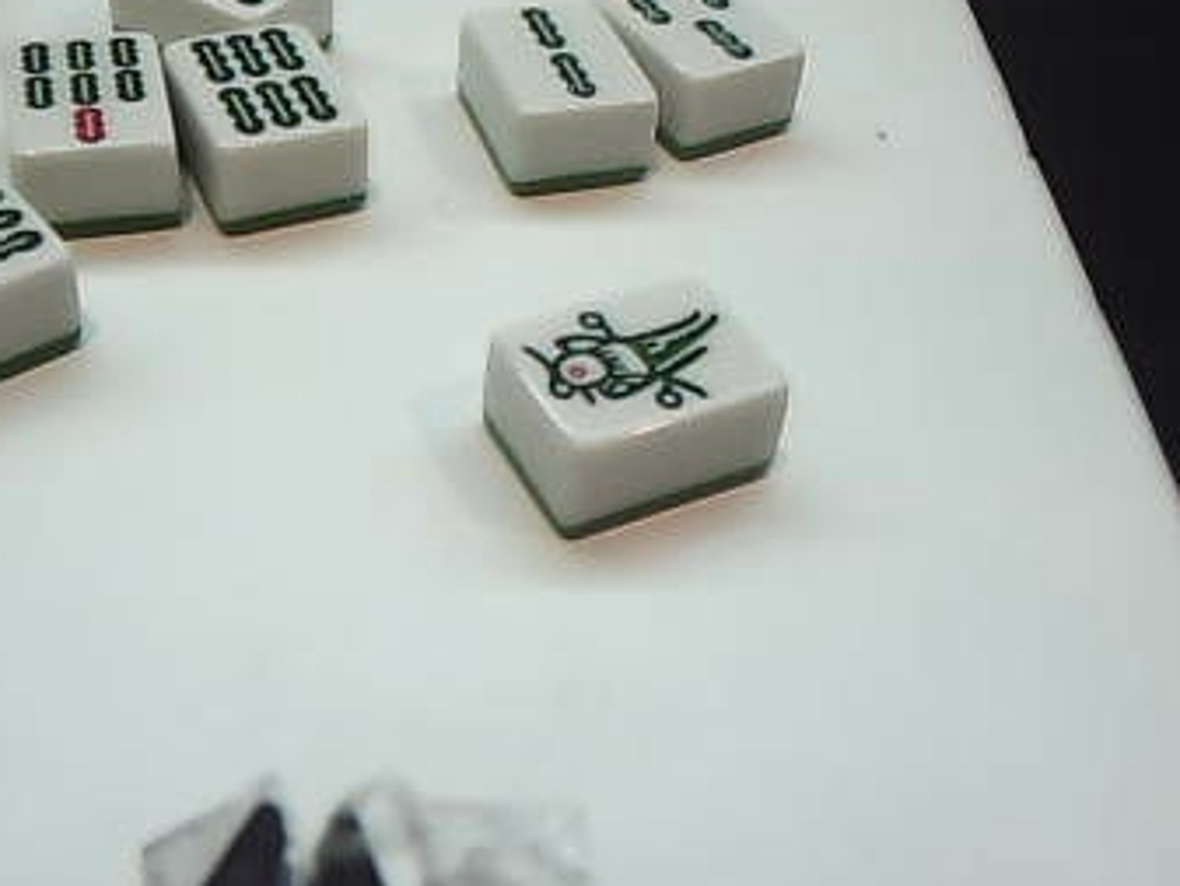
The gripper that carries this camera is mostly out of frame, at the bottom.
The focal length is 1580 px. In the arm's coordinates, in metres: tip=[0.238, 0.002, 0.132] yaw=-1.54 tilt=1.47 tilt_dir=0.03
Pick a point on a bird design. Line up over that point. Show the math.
Bird design: at (586, 372)
Going straight down, the gripper lands: below the image
Error right in the image ≈ 0.032 m
Error up in the image ≈ 0.151 m
Image right, in the arm's axes = (cos(yaw), sin(yaw)) = (cos(-1.54), sin(-1.54)) = (0.031, -1.000)
Image up, in the arm's axes = (-sin(yaw), cos(yaw)) = (1.000, 0.031)
Move = error right × image right + error up × image up = 0.032 × (0.031, -1.000) + 0.151 × (1.000, 0.031) = (0.152, -0.027) m
New position = tip + move = (0.238, 0.002) + (0.152, -0.027) = (0.390, -0.025) m
Length of the move = √(0.152² + (-0.027)²) = 0.154 m
Lined up already (within 0.02 m)? 0.154 ≥ 0.02, so no
